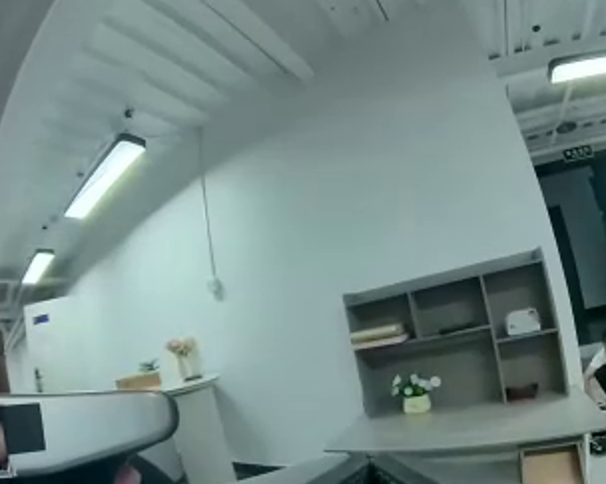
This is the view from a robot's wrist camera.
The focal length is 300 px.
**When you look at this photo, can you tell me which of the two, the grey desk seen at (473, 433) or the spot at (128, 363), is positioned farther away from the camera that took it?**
The spot at (128, 363).

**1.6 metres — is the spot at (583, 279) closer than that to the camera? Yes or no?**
No.

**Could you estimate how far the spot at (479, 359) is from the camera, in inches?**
41.6 inches.

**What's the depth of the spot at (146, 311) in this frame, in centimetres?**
249.5 centimetres.

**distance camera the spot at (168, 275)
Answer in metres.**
2.350 metres.

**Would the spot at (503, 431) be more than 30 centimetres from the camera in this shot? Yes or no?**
Yes.

